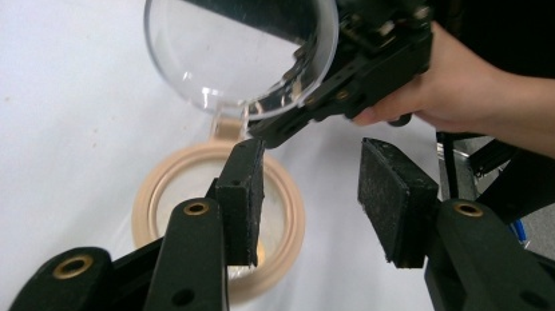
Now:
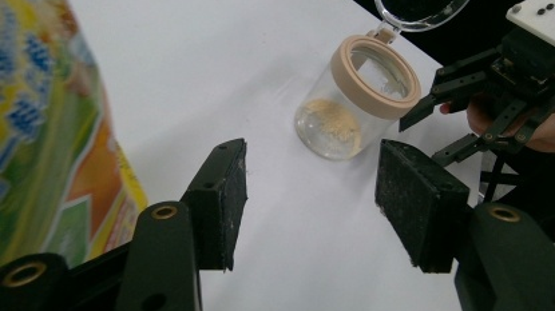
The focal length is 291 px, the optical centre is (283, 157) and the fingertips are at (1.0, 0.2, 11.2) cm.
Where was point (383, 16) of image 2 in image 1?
[212, 110]
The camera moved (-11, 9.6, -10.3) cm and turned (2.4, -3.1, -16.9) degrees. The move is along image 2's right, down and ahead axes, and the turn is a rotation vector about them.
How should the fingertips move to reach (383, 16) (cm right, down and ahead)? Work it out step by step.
Match in image 1: (212, 110)
Lens distortion: small
With the camera's turn undone = (212, 110) rotated by (-2.4, 3.1, 16.9) degrees = (243, 107)
Shift in x = 243 − 383 = -140 px
Pixels from centre = 243 − 283 = -40 px
Depth = (focal length × move right − pixels from centre × move ahead) ÷ shift = (291 × (-11) − (-40) × (-10.3)) ÷ (-140) = (-3201 − 412) ÷ (-140) = -3613 ÷ (-140) = 25.8 cm
Right of the camera = (x − centre x) × depth ÷ focal length = (383 − 283) × 25.8 ÷ 291 = 8.9 cm
Down from the camera = (y − centre y) × depth ÷ focal length = (16 − 157) × 25.8 ÷ 291 = -12.5 cm
Offset = (right, down, depth) − fingertips = (8.9, -12.5, 25.8) − (1.0, 0.2, 11.2) = (7.9, -12.7, 14.6) cm
Between the fingers? no
